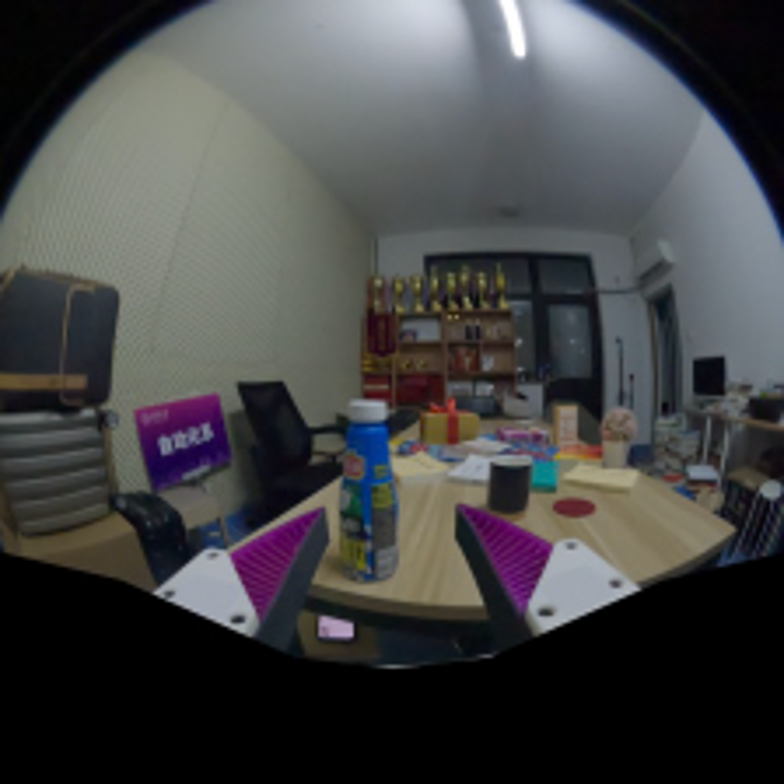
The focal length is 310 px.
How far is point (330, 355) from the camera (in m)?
2.95
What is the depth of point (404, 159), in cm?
216.7
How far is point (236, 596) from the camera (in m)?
0.07
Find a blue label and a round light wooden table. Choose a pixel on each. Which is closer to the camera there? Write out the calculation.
Blue label: at (365, 491), depth ≈ 32.2 cm
Round light wooden table: at (439, 544), depth ≈ 41.5 cm
Comparison: 32.2 < 41.5
Closer to the camera: blue label
